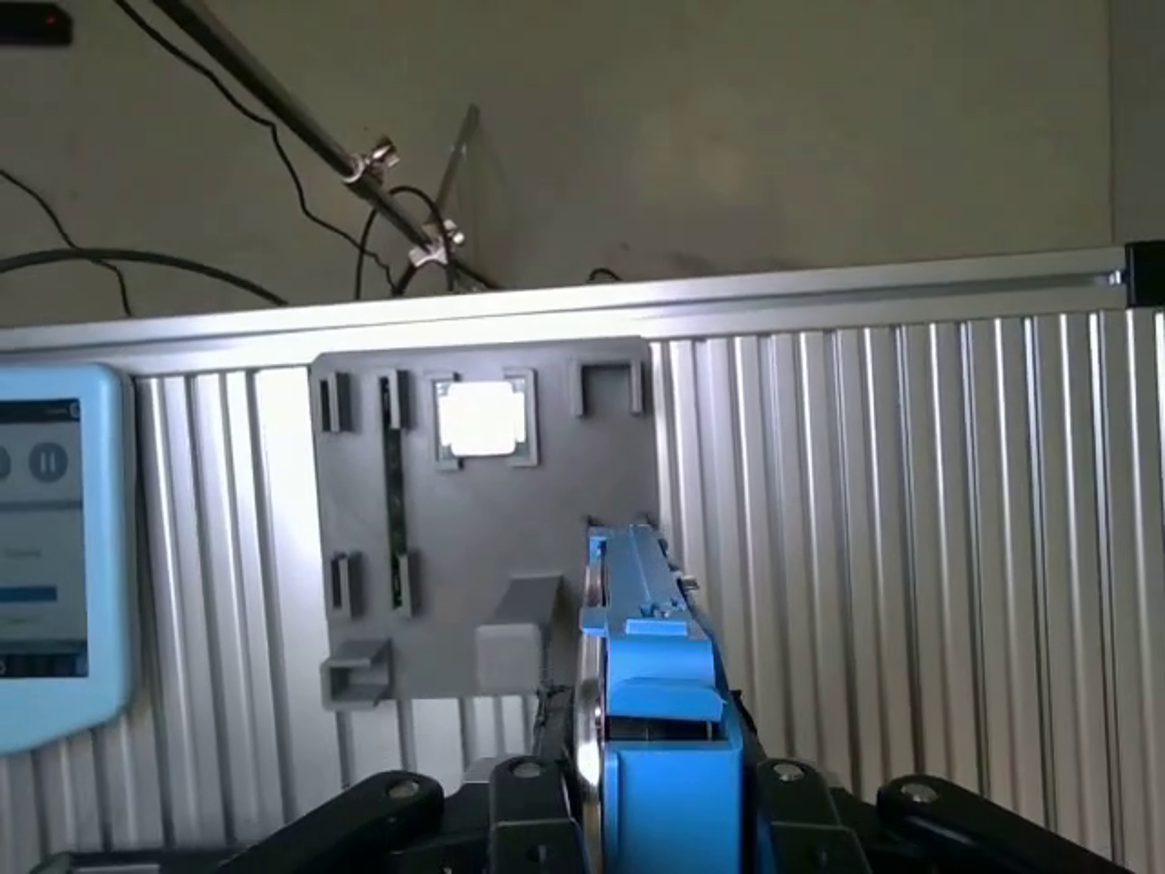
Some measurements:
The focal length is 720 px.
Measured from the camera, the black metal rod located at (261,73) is 44.6 cm away.
